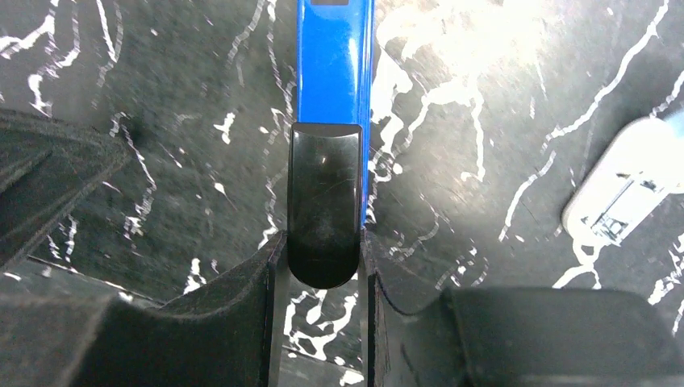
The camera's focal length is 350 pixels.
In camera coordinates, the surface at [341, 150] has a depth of 120 millimeters.
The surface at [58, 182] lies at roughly 145 millimeters from the camera.
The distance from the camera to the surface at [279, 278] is 120 millimeters.
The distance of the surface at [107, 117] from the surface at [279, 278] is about 140 millimeters.
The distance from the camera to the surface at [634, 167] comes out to 159 millimeters.
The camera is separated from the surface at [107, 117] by 183 millimeters.
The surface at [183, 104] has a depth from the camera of 178 millimeters.
